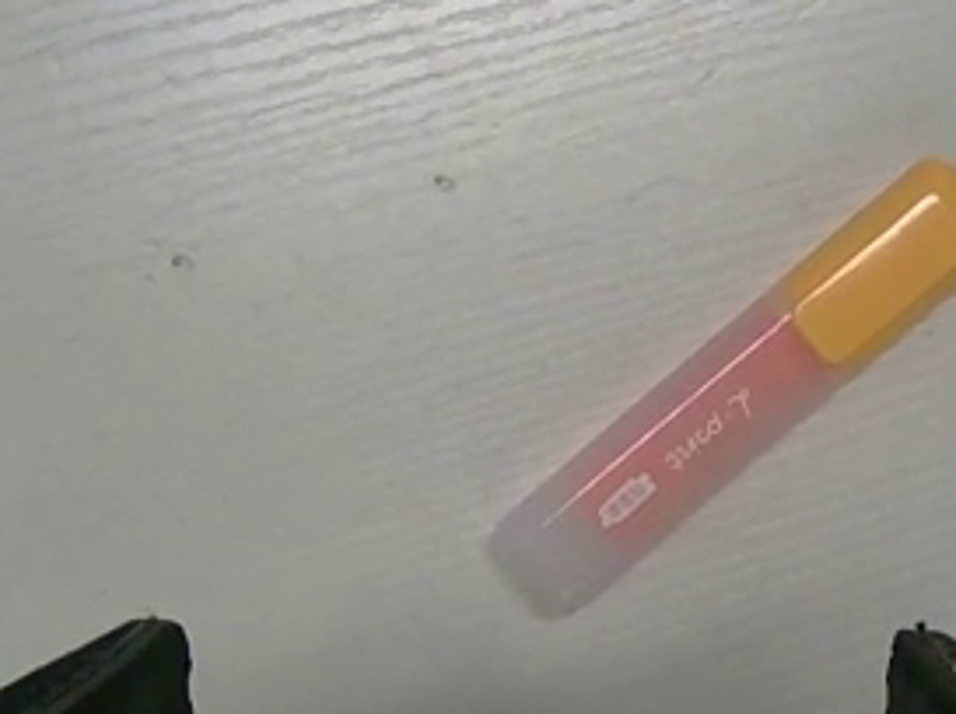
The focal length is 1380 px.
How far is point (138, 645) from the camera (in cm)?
13.6
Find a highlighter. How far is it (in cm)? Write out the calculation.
Position in the image: (922, 236)
Endpoints: (705, 343), (783, 433)
Size in pixels = √((783 − 705)² + (433 − 343)²) = 119 px
Actual size ≈ 2.5 cm
Distance = focal length × actual size / size in pixels = 1380 × 2.5 / 119 = 29.0 cm
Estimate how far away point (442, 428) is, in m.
0.279
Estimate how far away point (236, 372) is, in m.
0.275
